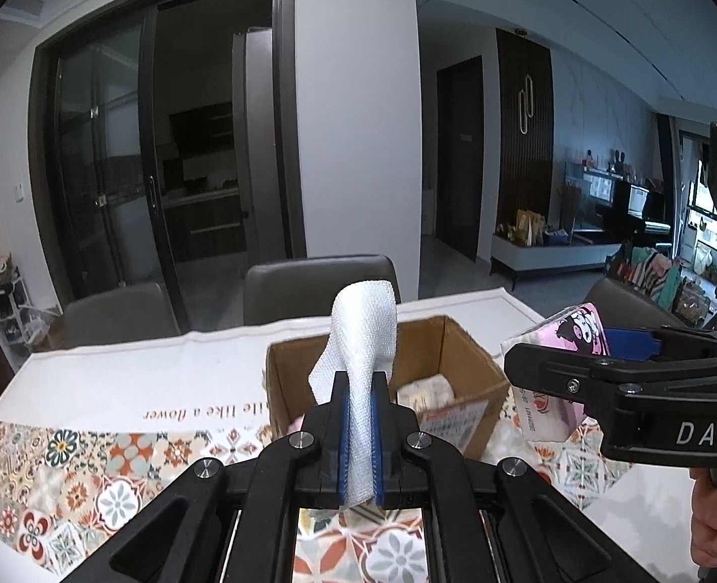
Which has the lower depth value, the white cloth near (363, 343) or the surface at (195, 114)?
(1) the surface at (195, 114)
(2) the white cloth near (363, 343)
2
the depth at the open cardboard box near (468, 358)?
(1) 2.5 ft
(2) 11.6 ft
(3) 5.4 ft
(4) 1.1 ft
4
From the viewpoint of this shot, is the surface at (133, 395) under 0.6 ft away?
(1) Yes
(2) No
2
If you measured from the camera, would the surface at (257, 239) or the surface at (348, 177) be closer?
(1) the surface at (257, 239)
(2) the surface at (348, 177)
2
How much farther from the camera is the surface at (551, 285) than the surface at (276, 558)?
(1) 27.9 ft
(2) 52.8 ft
(3) 14.8 ft
(4) 7.8 ft
4
I need to know: is the surface at (301, 146) over 2.5 ft from the camera?
(1) Yes
(2) No
1
